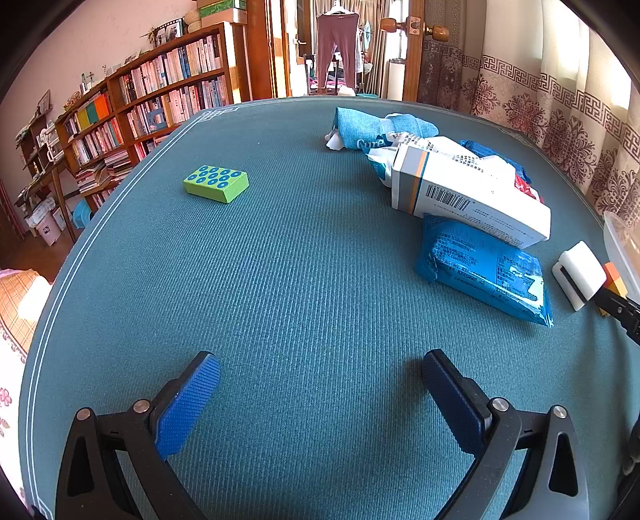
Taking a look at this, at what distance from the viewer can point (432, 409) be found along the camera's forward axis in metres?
0.097

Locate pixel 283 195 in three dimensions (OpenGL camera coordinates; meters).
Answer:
(-0.031, 0.070, -0.189)

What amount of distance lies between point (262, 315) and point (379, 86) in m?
4.418

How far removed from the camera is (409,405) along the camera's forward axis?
0.325 ft

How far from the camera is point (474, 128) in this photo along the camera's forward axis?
0.327m

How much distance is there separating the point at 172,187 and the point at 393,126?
239mm

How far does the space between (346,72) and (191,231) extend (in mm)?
2617

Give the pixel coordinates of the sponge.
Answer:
(578, 273)

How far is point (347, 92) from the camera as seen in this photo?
236.2 centimetres

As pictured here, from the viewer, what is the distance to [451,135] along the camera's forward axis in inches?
11.26

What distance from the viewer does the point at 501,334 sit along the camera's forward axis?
0.380 ft

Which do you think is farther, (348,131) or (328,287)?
(348,131)

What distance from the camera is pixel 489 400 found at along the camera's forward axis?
6.5cm

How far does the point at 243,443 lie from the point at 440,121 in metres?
0.488

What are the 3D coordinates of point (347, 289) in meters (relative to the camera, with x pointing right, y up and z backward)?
(0.014, -0.004, -0.137)

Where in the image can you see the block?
[613,276]

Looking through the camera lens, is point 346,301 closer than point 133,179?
Yes

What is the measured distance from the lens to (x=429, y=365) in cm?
10.1

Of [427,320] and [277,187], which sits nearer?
[427,320]
